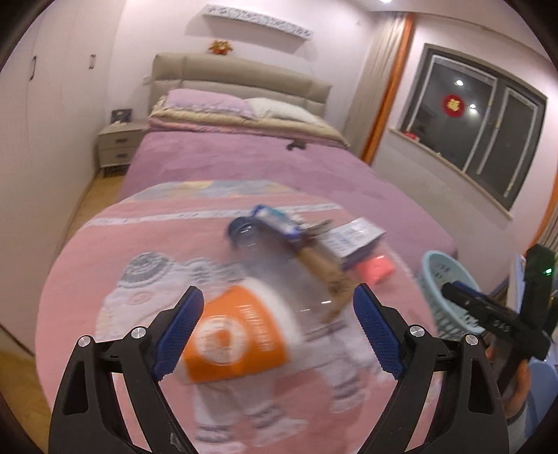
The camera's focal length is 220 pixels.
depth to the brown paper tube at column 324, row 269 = 23.7 centimetres
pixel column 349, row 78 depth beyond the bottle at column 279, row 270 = 190.1 centimetres
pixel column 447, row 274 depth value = 48.0 centimetres
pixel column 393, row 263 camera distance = 34.8 centimetres
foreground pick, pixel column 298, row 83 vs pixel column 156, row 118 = Pixel column 156, row 118
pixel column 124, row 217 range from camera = 26.2 centimetres
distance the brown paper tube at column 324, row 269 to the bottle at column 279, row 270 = 5.4 centimetres
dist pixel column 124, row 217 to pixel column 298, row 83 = 226.6 centimetres
